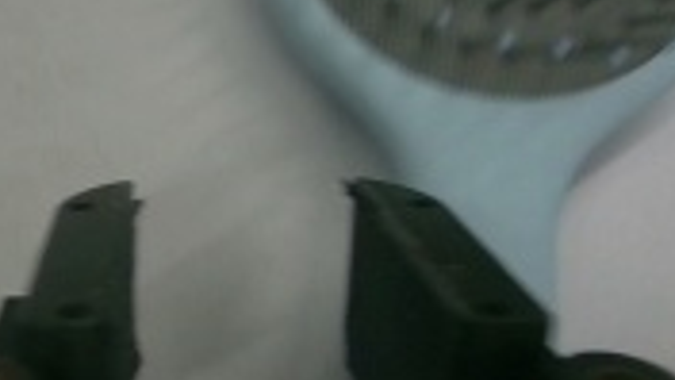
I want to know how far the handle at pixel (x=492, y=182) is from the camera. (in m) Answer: 0.106 metres
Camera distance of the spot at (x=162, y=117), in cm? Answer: 13.1 centimetres
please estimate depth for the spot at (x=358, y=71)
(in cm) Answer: 10.7 centimetres
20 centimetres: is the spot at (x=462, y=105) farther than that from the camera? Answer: no
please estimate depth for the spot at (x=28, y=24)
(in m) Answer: 0.131 metres
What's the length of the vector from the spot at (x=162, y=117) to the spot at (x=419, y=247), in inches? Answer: 2.4 inches
